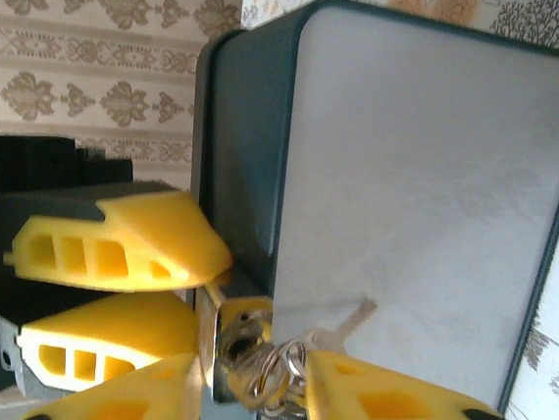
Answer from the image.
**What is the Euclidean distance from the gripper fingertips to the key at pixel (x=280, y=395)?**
Distance is 1 centimeter.

